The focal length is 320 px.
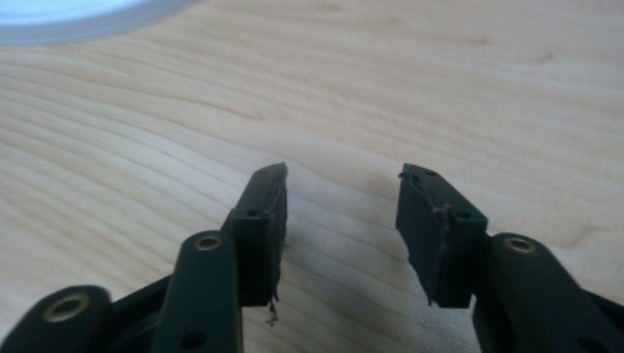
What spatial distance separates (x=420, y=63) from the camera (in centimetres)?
16.2

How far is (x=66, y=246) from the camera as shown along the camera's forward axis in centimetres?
11.2

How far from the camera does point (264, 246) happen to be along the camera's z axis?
7.1cm

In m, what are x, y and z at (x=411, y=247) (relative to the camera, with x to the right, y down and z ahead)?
(0.030, 0.022, 0.097)

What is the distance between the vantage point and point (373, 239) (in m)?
0.113

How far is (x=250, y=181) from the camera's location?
8.8 cm

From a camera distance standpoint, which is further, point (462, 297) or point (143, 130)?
point (143, 130)

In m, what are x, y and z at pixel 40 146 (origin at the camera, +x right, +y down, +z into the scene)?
(-0.116, -0.013, 0.136)

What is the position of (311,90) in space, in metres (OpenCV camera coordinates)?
(0.000, -0.041, 0.153)

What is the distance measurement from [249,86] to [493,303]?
132 millimetres

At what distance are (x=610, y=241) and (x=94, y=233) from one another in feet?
0.603

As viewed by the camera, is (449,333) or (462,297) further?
(449,333)

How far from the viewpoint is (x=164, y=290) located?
65 millimetres

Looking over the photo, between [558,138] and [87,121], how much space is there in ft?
0.681

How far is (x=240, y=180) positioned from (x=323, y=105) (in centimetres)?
5.2

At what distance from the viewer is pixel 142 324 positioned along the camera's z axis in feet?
0.197

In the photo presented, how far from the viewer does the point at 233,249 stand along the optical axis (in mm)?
66

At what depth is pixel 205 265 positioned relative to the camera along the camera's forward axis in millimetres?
61

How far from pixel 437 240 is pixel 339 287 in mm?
43

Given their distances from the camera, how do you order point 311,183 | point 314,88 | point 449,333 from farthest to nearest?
point 314,88 > point 311,183 > point 449,333

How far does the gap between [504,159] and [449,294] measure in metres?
0.080

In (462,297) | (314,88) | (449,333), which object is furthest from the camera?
(314,88)

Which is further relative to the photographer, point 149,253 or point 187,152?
point 187,152
